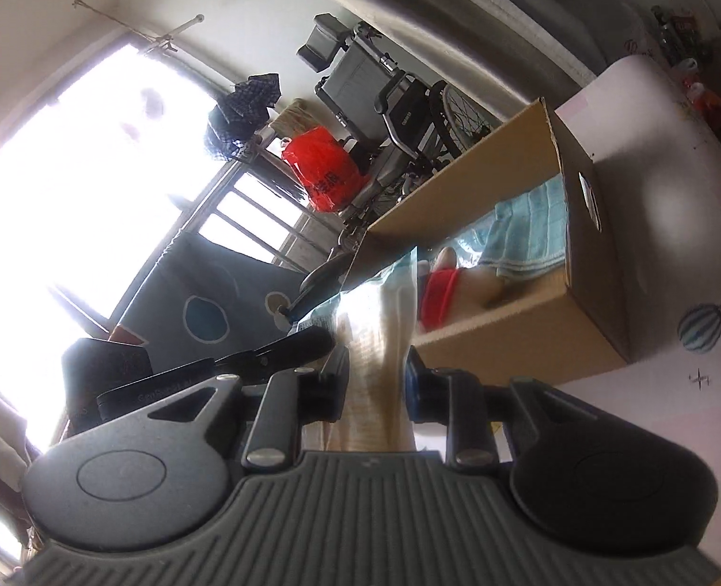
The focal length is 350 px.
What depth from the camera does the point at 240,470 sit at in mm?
63

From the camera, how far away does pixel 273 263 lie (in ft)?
5.73

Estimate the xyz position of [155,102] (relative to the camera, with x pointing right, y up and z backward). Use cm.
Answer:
(-138.8, 126.8, -182.7)

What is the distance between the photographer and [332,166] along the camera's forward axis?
4.601ft

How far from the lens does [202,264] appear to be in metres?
1.57

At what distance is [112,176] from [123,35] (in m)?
1.29

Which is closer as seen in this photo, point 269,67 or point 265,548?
point 265,548

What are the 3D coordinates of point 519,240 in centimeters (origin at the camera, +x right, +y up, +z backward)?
(19.7, 6.4, -40.3)

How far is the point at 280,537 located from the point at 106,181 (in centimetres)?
224.0

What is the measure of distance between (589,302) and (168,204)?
2.09 meters

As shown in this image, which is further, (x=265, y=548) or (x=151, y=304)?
(x=151, y=304)

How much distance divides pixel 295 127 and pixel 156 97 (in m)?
1.04

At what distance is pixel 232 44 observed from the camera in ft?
6.68

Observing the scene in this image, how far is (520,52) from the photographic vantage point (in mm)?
946

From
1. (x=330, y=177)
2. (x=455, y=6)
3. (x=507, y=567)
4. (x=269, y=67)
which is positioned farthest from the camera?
(x=269, y=67)

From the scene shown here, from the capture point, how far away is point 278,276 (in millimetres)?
1724

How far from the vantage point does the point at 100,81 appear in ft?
5.11

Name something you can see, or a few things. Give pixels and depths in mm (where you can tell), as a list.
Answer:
- packet (380, 323)
- towel (532, 233): 397 mm
- pink table mat (650, 408): 184 mm
- red bag (328, 166): 1396 mm
